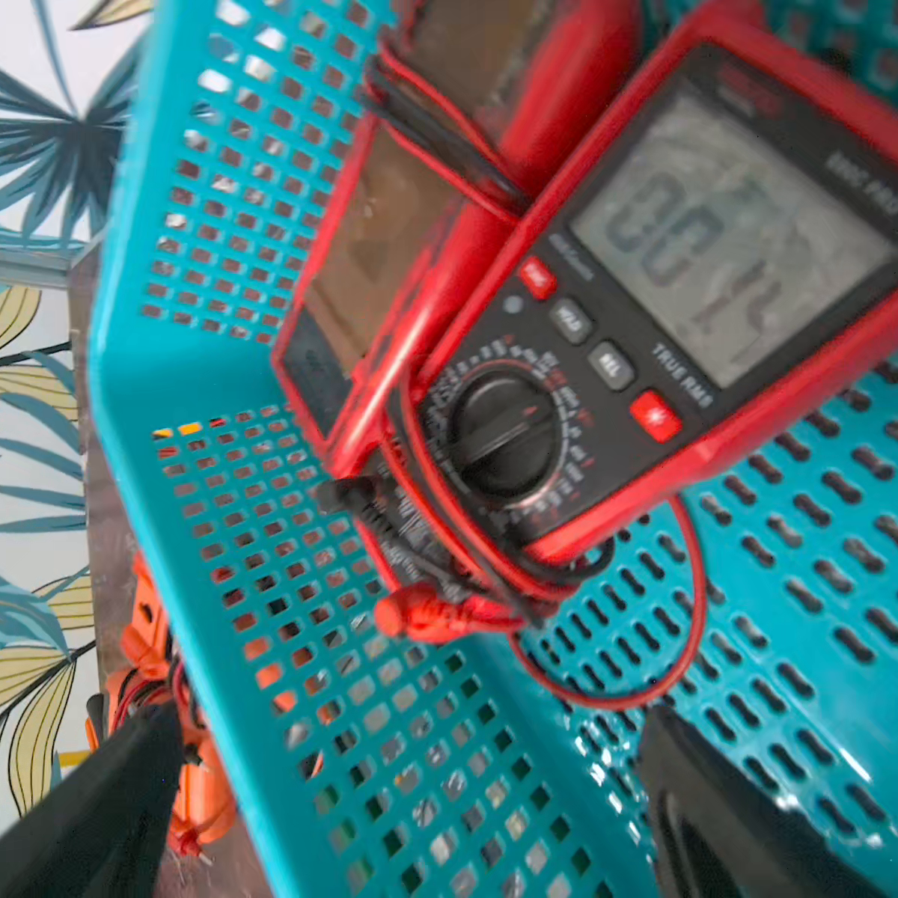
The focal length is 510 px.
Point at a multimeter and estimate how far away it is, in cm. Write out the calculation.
Pixel: (754, 232)
Opposite edges: (538, 196), (808, 411)
Span in pixels = √((808 - 538)² + (411 - 196)²) = 345 px
Actual span ≈ 8.2 cm
Distance from the camera = focal length · actual span / span in pixels = 510 · 8.2 / 345 = 12.1 cm
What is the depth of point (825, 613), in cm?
14.3
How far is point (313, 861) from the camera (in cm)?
14.9
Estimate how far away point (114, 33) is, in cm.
31.5
